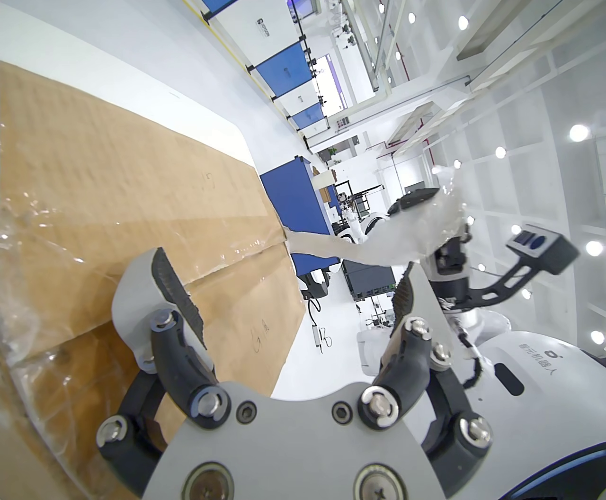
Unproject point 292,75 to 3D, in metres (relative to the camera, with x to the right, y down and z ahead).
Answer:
(-0.037, -3.554, 4.316)

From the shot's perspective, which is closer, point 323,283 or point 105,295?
point 105,295

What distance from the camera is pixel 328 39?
5.137m

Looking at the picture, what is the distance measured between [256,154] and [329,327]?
277.9cm

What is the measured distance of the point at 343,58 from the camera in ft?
18.105

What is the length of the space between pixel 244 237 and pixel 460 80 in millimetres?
6725

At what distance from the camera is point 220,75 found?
2650mm

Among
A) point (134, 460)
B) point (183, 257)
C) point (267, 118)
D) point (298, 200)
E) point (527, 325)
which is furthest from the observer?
point (527, 325)

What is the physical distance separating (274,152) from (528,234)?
406.9 cm

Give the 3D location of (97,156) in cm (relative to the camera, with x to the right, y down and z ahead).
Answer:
(-9.9, -5.1, 10.8)

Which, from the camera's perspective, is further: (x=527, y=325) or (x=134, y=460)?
(x=527, y=325)

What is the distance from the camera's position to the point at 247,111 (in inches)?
125.56

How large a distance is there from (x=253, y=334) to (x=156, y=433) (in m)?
0.123

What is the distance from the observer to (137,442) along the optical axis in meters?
0.063

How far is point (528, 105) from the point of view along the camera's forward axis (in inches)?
145.22

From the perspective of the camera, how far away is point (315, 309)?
329.0 centimetres

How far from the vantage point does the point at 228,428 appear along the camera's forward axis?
5.6 centimetres

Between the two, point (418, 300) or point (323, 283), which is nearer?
point (418, 300)

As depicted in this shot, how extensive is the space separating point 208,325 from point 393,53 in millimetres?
8148

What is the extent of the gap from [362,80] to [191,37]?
523.7cm

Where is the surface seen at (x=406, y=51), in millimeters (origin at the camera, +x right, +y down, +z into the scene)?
(2824, -5185, 5372)

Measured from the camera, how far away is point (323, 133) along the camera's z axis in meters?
6.313

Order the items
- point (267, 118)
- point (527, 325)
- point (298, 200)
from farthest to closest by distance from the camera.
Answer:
point (527, 325) → point (267, 118) → point (298, 200)
